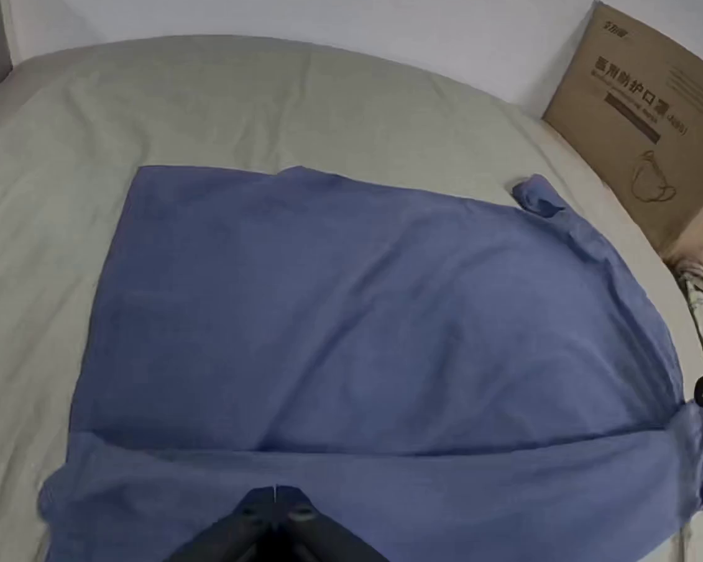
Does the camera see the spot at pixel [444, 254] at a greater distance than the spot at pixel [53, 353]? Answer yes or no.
Yes
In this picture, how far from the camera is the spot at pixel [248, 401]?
0.168 metres
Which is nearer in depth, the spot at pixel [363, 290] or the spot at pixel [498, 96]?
The spot at pixel [363, 290]
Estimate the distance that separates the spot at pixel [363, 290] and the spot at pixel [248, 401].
0.112 metres
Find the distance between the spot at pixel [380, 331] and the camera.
0.226 metres
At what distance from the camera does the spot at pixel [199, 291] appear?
0.204 metres
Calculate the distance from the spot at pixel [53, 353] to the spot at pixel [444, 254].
0.295 metres
